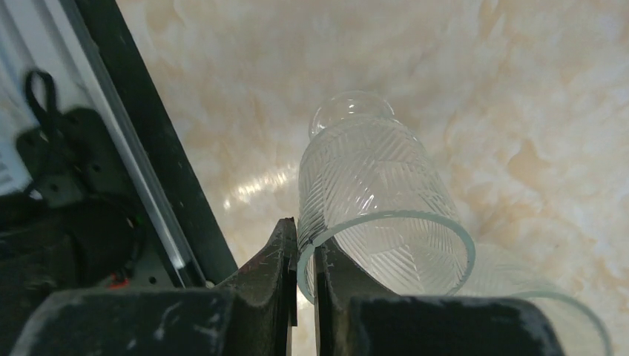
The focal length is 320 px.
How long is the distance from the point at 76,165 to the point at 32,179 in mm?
36

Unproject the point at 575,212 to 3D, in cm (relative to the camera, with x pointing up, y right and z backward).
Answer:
(-2.5, 20.1, -24.5)

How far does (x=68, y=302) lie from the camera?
0.03 metres

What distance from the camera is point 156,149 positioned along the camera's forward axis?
264mm

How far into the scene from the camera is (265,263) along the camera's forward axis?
0.299ft

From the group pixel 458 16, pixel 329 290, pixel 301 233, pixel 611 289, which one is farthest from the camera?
pixel 611 289

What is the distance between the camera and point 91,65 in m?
0.25

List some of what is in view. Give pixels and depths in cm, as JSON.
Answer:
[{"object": "black rail", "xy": [162, 148], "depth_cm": 26.4}]

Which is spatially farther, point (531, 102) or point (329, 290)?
point (531, 102)

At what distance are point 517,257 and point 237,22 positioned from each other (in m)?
0.28

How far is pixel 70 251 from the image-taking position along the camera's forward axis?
0.18 meters

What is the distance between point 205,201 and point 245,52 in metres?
0.12

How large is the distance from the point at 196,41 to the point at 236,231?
0.499 ft

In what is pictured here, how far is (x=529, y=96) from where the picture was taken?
0.771 feet

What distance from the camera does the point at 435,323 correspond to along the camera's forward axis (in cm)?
3.2

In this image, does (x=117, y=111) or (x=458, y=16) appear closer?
(x=458, y=16)

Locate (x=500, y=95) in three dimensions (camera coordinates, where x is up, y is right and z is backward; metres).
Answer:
(0.063, 0.138, -0.236)

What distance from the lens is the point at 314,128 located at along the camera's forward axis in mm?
248
